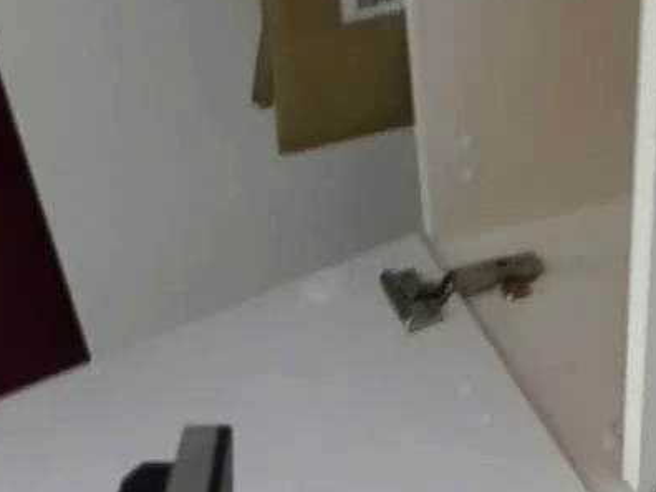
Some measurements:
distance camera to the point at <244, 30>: 1.231 m
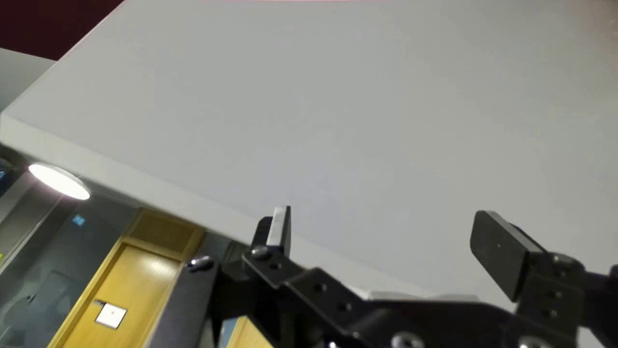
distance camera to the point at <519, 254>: 0.122 m
